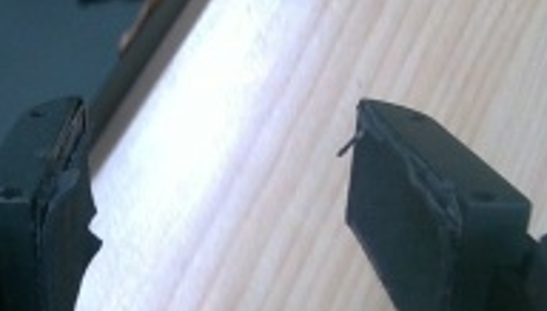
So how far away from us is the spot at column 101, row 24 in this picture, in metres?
Depth: 0.255m.

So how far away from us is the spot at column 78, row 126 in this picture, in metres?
Depth: 0.100m.

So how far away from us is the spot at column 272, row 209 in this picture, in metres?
Depth: 0.236m.

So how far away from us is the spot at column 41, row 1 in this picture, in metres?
Depth: 0.256m.

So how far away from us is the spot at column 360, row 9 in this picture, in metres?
Depth: 0.266m.

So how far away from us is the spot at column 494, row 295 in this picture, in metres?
Depth: 0.085m.

